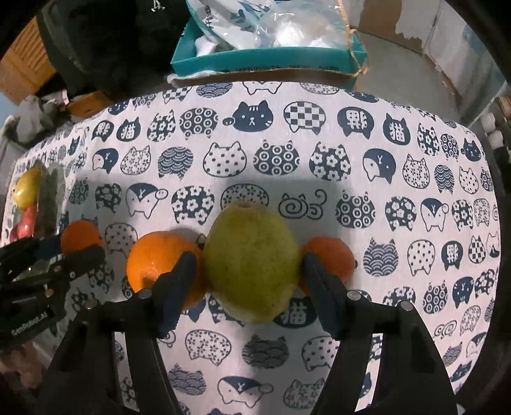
Find the larger yellow-green fruit and give the pixel.
<252, 261>
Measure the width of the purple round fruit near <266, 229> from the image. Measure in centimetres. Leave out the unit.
Not in frame
